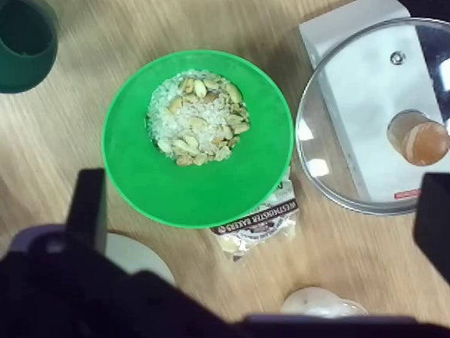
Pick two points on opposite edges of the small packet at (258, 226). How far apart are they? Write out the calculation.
Actual size ≈ 8.5 cm
Edges: (225, 251), (295, 200)
Size in the image = √((295 − 225)² + (251 − 200)²) = 87 px
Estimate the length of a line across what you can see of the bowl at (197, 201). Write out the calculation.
Actual size ≈ 16.1 cm
Edges: (101, 139), (293, 139)
Size in the image = 293 − 101 = 192 px
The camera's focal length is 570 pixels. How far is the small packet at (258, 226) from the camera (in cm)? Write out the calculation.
Depth = focal length × actual size / size in the image = 570 × 8.5 / 87 = 55.7 cm
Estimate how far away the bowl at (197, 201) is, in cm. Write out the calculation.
Depth = focal length × actual size / size in the image = 570 × 16.1 / 192 = 47.8 cm
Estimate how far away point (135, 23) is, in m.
0.505
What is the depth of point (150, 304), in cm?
9.0
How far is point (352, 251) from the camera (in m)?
0.595
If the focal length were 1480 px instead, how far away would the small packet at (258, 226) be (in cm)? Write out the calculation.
Depth = focal length × actual size / size in the image = 1480 × 8.5 / 87 = 144.6 cm
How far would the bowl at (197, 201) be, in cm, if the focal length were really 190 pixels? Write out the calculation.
Depth = focal length × actual size / size in the image = 190 × 16.1 / 192 = 15.9 cm
